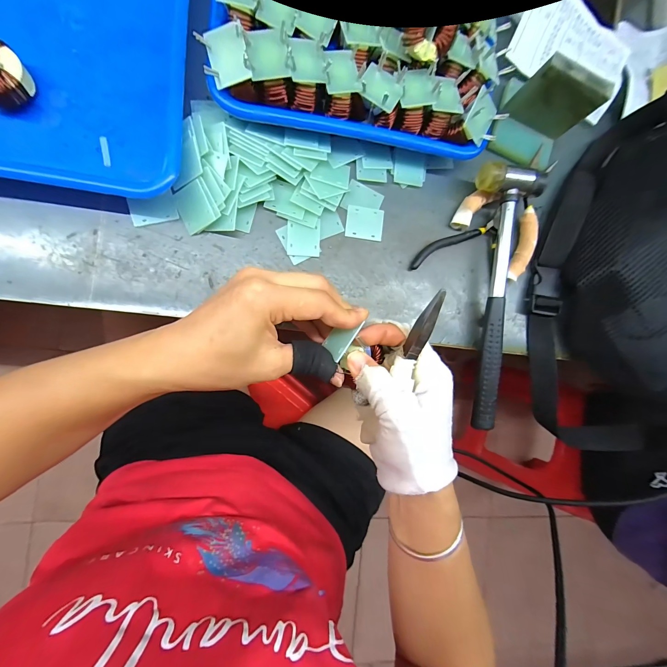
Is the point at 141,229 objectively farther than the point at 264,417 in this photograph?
No

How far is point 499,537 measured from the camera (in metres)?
1.104

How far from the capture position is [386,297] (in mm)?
280

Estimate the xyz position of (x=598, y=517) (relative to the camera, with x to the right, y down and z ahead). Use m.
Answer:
(0.554, 0.384, 0.615)

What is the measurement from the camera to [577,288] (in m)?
0.287

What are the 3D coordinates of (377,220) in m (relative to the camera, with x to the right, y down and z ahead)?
(0.042, -0.107, 0.277)

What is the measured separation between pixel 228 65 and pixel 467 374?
42.34 inches

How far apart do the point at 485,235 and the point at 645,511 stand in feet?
2.033

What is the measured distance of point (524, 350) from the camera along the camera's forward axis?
1.011ft

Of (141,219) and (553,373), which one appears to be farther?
(553,373)

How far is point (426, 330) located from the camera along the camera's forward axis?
192mm

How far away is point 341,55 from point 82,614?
1.312 feet

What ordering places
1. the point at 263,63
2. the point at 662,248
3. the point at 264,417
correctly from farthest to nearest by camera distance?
1. the point at 264,417
2. the point at 662,248
3. the point at 263,63

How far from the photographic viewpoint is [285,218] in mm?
262

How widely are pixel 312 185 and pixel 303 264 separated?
6.8 centimetres

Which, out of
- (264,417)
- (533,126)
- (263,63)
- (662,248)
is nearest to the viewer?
(263,63)

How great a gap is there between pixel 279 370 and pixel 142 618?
159 millimetres

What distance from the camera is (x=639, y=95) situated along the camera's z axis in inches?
12.96

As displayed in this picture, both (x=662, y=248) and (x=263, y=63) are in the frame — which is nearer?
(x=263, y=63)

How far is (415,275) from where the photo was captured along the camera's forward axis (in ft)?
0.937

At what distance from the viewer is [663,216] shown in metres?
0.268

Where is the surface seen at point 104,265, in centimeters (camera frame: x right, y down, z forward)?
(-18.5, -5.5, 23.6)

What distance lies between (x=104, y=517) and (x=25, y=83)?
36.3cm
